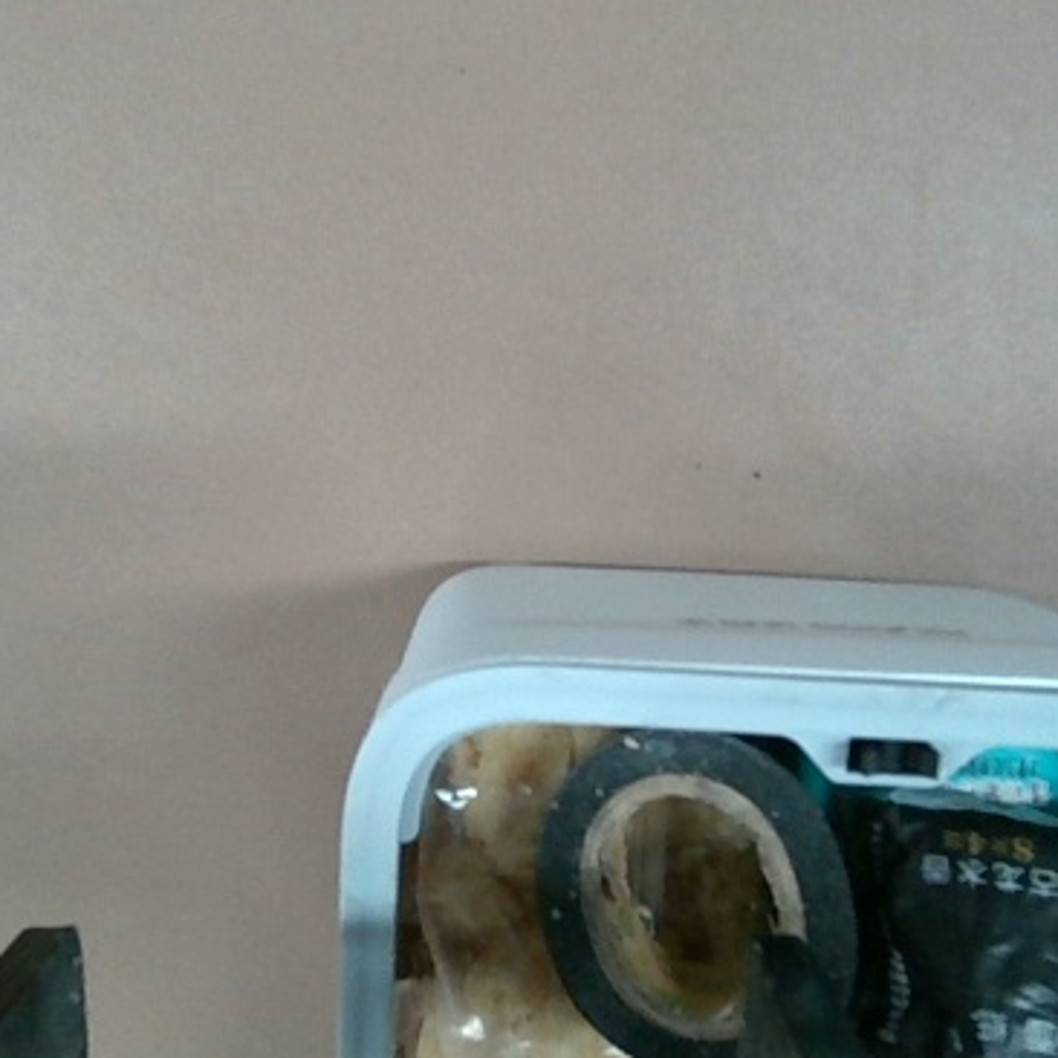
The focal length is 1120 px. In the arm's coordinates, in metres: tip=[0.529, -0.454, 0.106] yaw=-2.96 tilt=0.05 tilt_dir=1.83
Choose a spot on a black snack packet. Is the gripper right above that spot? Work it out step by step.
Black snack packet: at (1053, 990)
Where the gripper would land: (412, 1005)
Offset right in the picture: about 0.093 m
Offset up in the picture: about 0.002 m
Picture right, in the arm's axes = (cos(yaw), sin(yaw)) = (cos(-2.96), sin(-2.96)) = (-0.984, -0.181)
Picture up, in the arm's axes = (-sin(yaw), cos(yaw)) = (0.181, -0.984)
Move = offset right * picture right + offset up * picture up = 0.093 * (-0.984, -0.181) + 0.002 * (0.181, -0.984) = (-0.091, -0.019) m
Goal = tip + move = (0.529, -0.454) + (-0.091, -0.019) = (0.438, -0.473) m
Distance to move = sqrt((-0.091)^2 + (-0.019)^2) = 0.093 m
Lined up (within 0.02 m)? 0.093 >= 0.02, so no
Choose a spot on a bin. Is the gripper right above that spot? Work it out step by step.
Bin: at (377, 859)
Where the gripper would land: (412, 1005)
Offset right in the picture: about -0.003 m
Offset up in the picture: about 0.027 m
Picture right, in the arm's axes = (cos(yaw), sin(yaw)) = (cos(-2.96), sin(-2.96)) = (-0.984, -0.181)
Picture up, in the arm's axes = (-sin(yaw), cos(yaw)) = (0.181, -0.984)
Move = offset right * picture right + offset up * picture up = -0.003 * (-0.984, -0.181) + 0.027 * (0.181, -0.984) = (0.008, -0.026) m
Goal = tip + move = (0.529, -0.454) + (0.008, -0.026) = (0.537, -0.480) m
Distance to move = sqrt(0.008^2 + (-0.026)^2) = 0.027 m
Lined up (within 0.02 m)? 0.027 >= 0.02, so no
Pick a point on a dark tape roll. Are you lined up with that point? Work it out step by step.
Dark tape roll: at (588, 943)
Where the gripper would land: (412, 1005)
Offset right in the picture: about 0.027 m
Offset up in the picture: about 0.004 m
Picture right, in the arm's axes = (cos(yaw), sin(yaw)) = (cos(-2.96), sin(-2.96)) = (-0.984, -0.181)
Picture up, in the arm's axes = (-sin(yaw), cos(yaw)) = (0.181, -0.984)
Move = offset right * picture right + offset up * picture up = 0.027 * (-0.984, -0.181) + 0.004 * (0.181, -0.984) = (-0.026, -0.009) m
Goal = tip + move = (0.529, -0.454) + (-0.026, -0.009) = (0.503, -0.463) m
Distance to move = sqrt((-0.026)^2 + (-0.009)^2) = 0.028 m
Lined up (within 0.02 m)? 0.028 >= 0.02, so no
